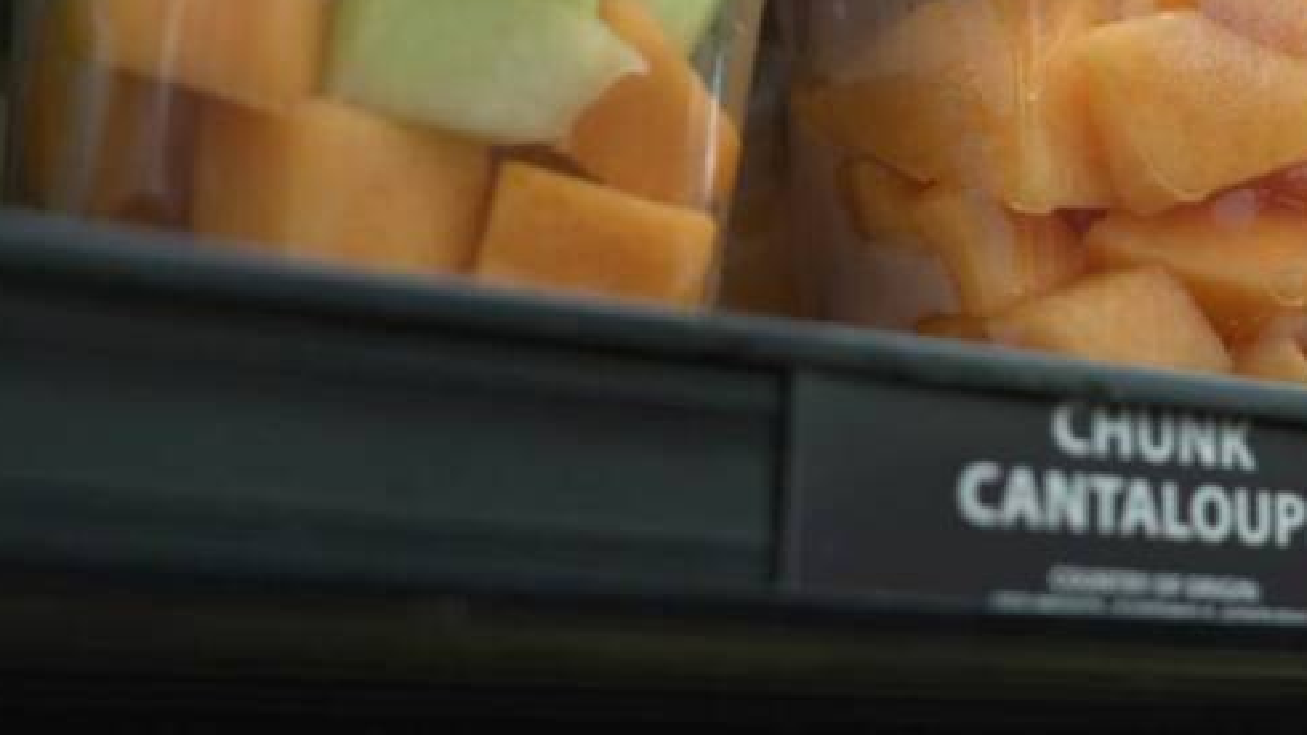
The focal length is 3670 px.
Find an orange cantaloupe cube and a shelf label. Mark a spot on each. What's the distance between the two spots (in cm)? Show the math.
Orange cantaloupe cube: at (339, 187), depth ≈ 54.0 cm
Shelf label: at (1114, 512), depth ≈ 54.6 cm
Gap in the image plane ≈ 12.4 cm
Depth gap = 54.6 - 54.0 = 0.6 cm
Distance = √(gap in the image plane² + depth gap²) = √(12.4² + 0.6²) = 12.4 cm
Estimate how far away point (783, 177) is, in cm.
68.4
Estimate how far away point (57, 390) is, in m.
0.474
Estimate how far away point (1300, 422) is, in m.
0.571
